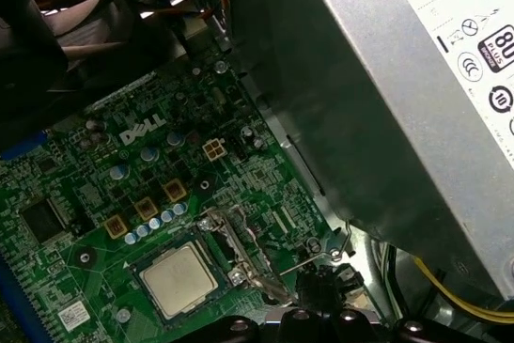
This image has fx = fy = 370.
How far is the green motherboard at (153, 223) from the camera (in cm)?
20.0
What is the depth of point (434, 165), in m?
0.09
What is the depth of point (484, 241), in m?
0.09
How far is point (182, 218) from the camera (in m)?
0.21
